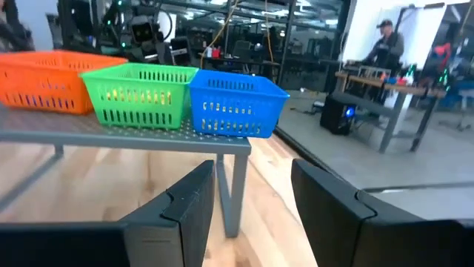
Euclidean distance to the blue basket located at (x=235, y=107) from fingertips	6.4 in
